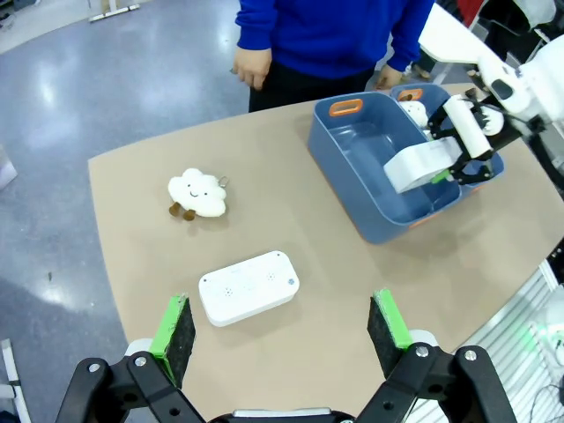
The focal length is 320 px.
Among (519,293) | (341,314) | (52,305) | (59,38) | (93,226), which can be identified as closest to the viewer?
(341,314)

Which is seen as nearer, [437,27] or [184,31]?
[437,27]

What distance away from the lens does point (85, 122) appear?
1598mm

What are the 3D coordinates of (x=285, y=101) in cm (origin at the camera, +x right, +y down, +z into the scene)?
(0.9, -32.4, 86.7)

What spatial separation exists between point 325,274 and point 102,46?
248.0 cm

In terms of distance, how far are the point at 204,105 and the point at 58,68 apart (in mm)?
1266

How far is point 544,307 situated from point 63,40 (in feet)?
11.162

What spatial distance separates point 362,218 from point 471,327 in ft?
0.990

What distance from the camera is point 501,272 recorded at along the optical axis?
57.0 cm

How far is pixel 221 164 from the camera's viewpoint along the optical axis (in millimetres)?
577

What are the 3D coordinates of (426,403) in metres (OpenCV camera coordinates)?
(0.315, 0.406, 0.561)

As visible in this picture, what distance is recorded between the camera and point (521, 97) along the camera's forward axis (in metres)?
0.295

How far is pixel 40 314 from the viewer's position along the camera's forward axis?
42.62 inches

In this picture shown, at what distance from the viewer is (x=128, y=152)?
1.832 feet

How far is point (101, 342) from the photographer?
110.0 centimetres

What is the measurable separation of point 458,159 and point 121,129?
5.655 ft

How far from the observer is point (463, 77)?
8.498 feet

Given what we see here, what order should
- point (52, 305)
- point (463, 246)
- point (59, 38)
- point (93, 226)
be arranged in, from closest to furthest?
point (463, 246), point (52, 305), point (93, 226), point (59, 38)

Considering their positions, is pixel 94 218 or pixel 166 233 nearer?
pixel 166 233

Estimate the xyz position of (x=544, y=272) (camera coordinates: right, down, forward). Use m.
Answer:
(0.858, 0.185, 0.782)

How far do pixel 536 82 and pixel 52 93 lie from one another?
2414mm

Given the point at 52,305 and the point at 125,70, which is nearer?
the point at 52,305

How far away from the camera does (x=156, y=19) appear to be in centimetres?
220.1
